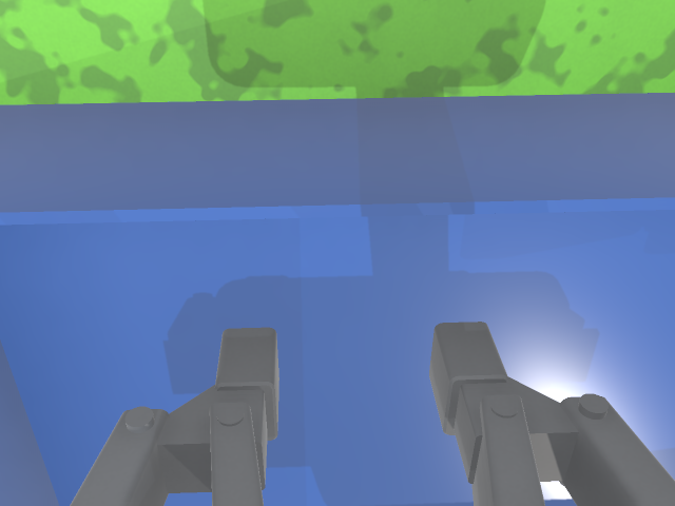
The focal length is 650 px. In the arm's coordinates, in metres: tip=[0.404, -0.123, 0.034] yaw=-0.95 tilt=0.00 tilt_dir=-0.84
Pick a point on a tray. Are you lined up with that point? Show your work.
Tray: at (344, 298)
Going straight down, the gripper lands at: (344, 271)
Gap right in the image ≈ 0.000 m
Gap up in the image ≈ -0.009 m
Image right, in the arm's axes = (cos(yaw), sin(yaw)) = (cos(-0.95), sin(-0.95)) = (0.582, -0.813)
Image up, in the arm's axes = (-sin(yaw), cos(yaw)) = (0.813, 0.582)
Move = gap right · image right + gap up · image up = 0.000 · (0.582, -0.813) + (-0.009) · (0.813, 0.582) = (-0.007, -0.005) m
Target = tip + move = (0.404, -0.123) + (-0.007, -0.005) = (0.397, -0.128) m
Distance to move = √((-0.007)² + (-0.005)²) = 0.009 m
Lined up (within 0.02 m)? 0.009 < 0.02, so yes
